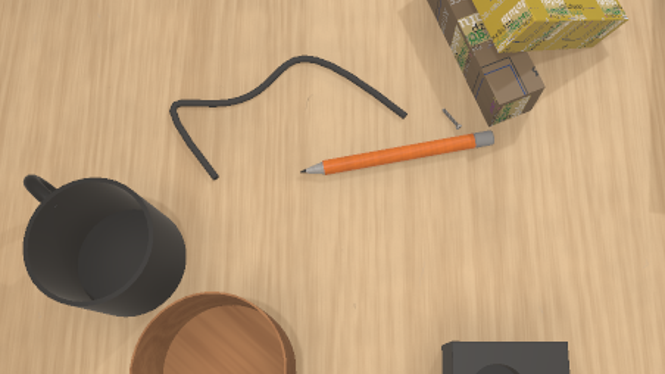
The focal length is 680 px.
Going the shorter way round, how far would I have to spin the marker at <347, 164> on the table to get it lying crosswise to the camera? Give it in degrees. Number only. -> 10
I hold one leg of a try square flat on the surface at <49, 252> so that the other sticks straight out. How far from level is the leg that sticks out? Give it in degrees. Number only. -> 0
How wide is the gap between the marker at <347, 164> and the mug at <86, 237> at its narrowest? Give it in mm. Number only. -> 99
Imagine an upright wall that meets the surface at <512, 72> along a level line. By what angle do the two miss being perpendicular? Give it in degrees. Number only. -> 0
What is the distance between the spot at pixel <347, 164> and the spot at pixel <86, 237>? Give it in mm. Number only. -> 201
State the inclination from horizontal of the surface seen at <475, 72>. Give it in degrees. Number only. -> 88
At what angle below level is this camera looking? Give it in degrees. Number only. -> 74
